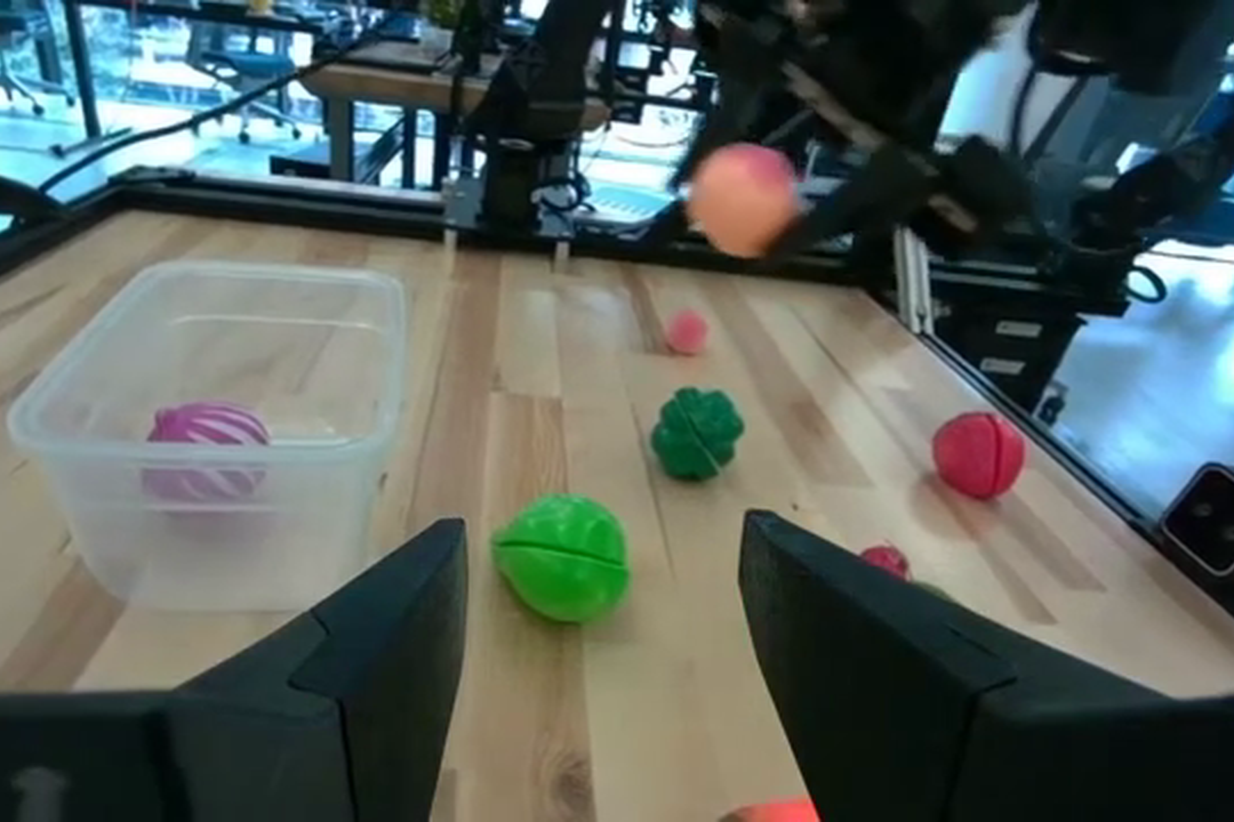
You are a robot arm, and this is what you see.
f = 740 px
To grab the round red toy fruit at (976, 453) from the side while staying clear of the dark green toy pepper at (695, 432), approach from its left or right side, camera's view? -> right
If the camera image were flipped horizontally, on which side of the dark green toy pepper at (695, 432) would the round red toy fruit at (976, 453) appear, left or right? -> left
